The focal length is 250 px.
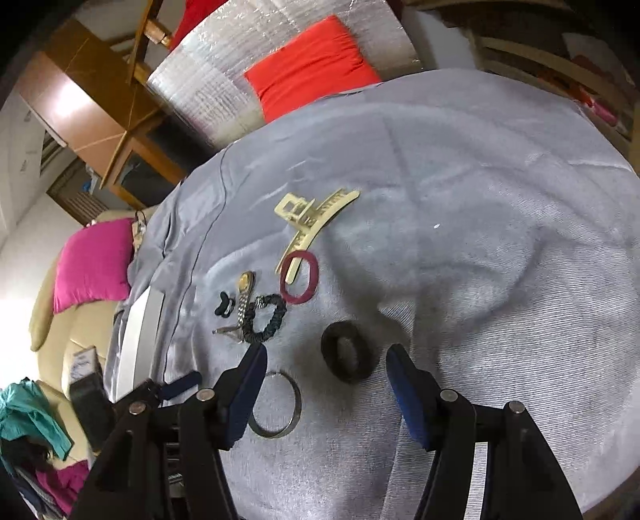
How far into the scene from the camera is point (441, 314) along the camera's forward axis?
0.147 meters

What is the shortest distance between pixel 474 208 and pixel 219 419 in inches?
9.22

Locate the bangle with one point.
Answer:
(277, 404)

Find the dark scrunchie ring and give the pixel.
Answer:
[348, 358]

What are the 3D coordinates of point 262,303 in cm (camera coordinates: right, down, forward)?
(-6.5, 2.2, 25.6)

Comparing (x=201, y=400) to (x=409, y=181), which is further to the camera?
(x=409, y=181)

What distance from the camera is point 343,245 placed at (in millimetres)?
240

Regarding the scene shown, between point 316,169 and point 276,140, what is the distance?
1.046 feet

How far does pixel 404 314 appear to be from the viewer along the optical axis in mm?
161

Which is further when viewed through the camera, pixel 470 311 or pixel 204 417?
pixel 470 311

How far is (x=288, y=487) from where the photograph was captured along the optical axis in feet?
0.486

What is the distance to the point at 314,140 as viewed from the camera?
43.4 centimetres

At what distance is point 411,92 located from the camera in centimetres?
33.8

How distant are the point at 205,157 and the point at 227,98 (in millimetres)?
319

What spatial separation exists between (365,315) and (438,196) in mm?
141

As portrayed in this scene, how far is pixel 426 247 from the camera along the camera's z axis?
19.5 cm

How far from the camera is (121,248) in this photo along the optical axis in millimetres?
674

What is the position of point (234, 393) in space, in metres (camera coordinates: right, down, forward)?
(-0.032, 0.039, 0.077)

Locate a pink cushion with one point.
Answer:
(94, 265)

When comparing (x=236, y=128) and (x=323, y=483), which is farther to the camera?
(x=236, y=128)
